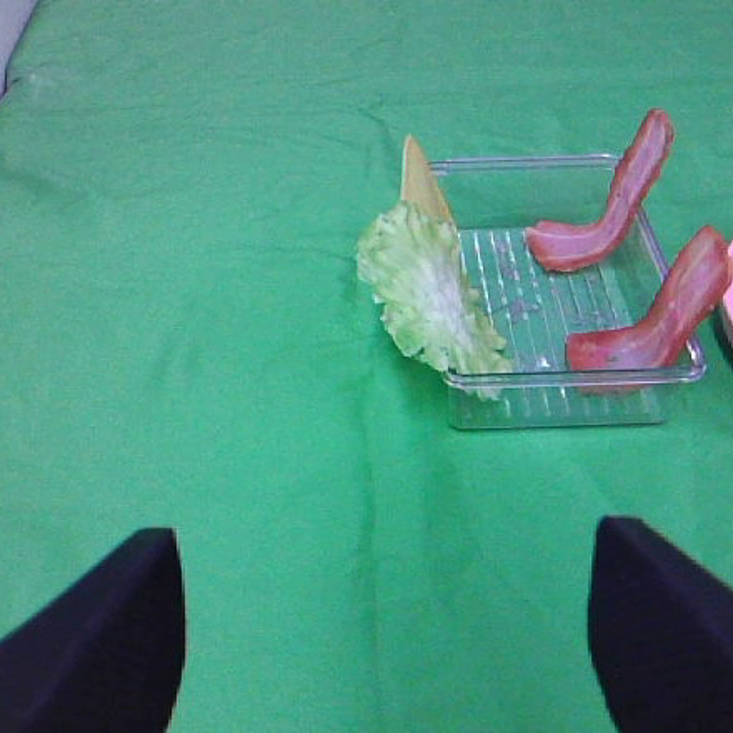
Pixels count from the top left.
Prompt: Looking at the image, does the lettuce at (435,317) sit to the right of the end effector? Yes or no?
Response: Yes

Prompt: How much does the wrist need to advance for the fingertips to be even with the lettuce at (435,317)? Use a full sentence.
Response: The forward offset of the lettuce at (435,317) from the gripper's fingertips along the gripper's pointing direction is 12.1 in.

